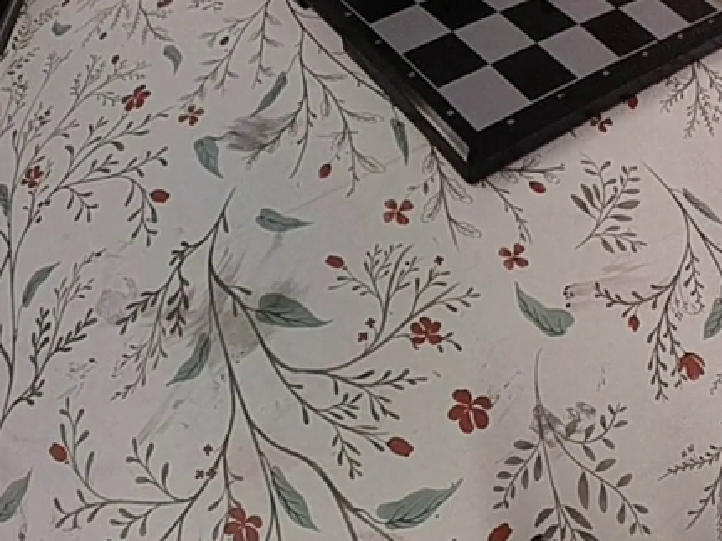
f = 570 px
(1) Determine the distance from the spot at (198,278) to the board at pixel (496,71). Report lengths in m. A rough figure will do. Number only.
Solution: 0.17
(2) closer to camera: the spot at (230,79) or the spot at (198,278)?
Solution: spot at (198,278)
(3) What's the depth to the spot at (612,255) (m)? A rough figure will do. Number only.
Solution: 0.23
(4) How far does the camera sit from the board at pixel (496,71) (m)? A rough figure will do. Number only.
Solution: 0.26
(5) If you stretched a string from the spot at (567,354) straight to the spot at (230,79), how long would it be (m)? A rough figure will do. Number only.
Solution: 0.23
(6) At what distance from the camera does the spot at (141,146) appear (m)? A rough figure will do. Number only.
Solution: 0.29
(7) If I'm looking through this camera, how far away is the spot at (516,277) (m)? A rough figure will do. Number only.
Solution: 0.23
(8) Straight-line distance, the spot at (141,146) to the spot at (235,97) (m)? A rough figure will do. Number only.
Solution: 0.06
